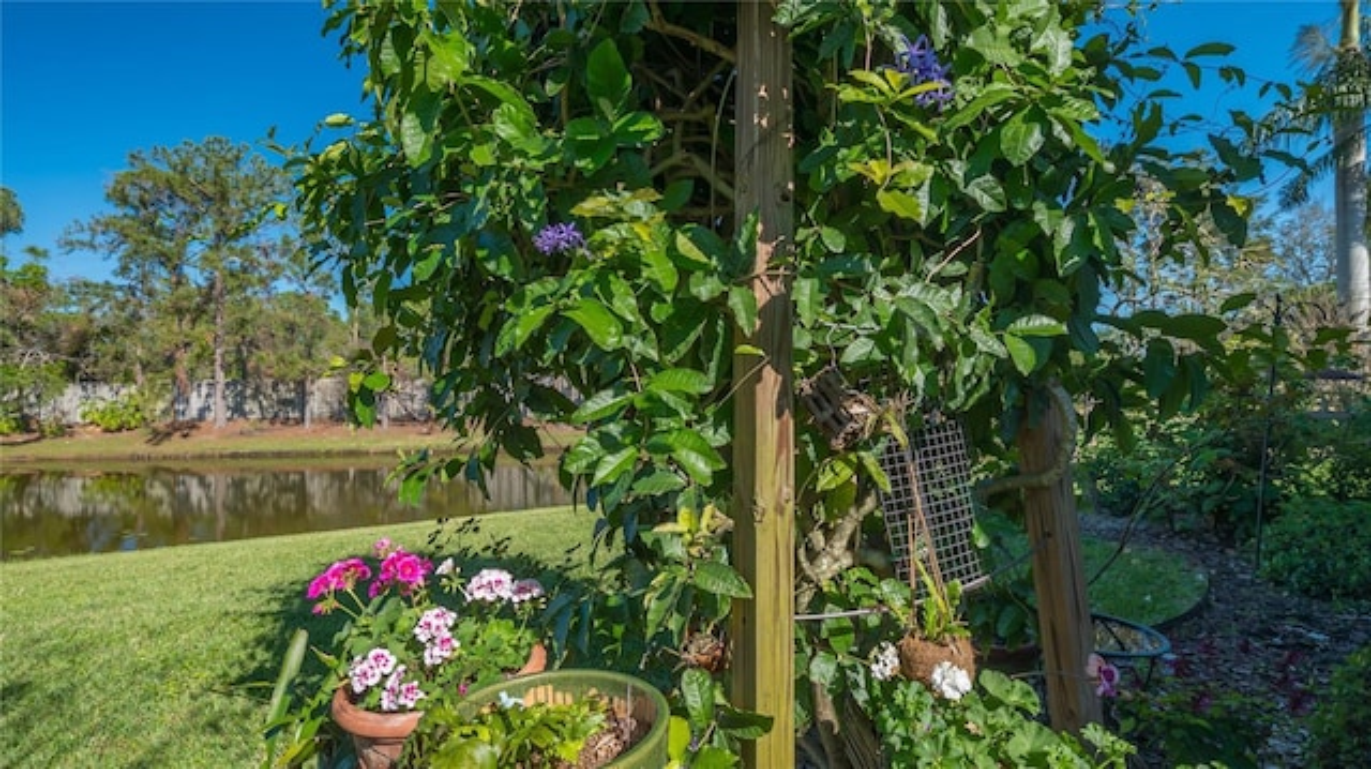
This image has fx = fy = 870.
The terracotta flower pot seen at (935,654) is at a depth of 208 centimeters.
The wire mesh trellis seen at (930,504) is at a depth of 220 centimeters.
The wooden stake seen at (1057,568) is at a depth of 229 centimeters.
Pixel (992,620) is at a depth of 254 centimeters.
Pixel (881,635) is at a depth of 216 centimeters.
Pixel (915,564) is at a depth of 214 centimeters.
